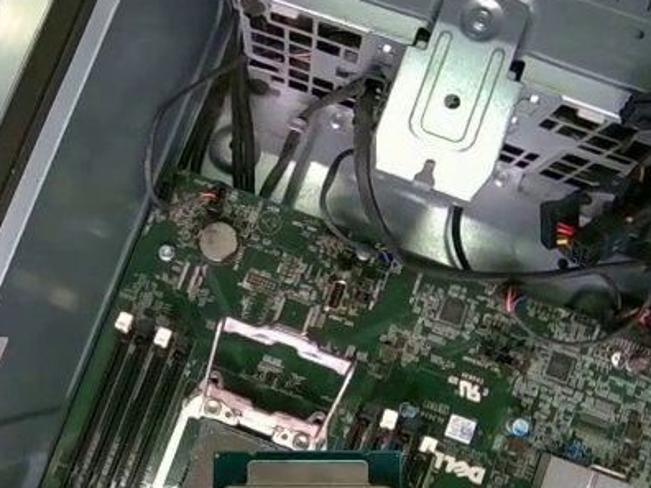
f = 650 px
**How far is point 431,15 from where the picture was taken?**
about 0.271 m

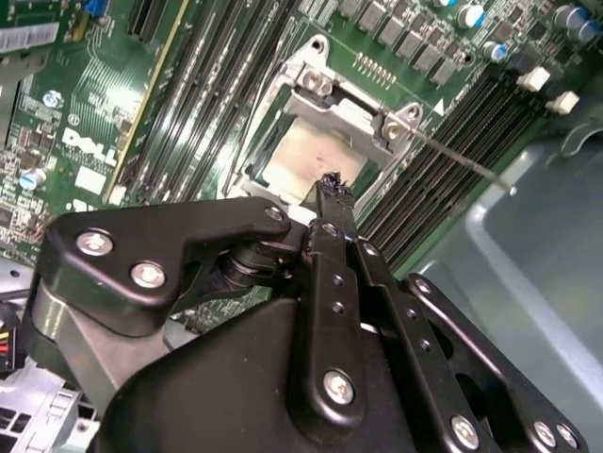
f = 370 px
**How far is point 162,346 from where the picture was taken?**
about 0.070 m

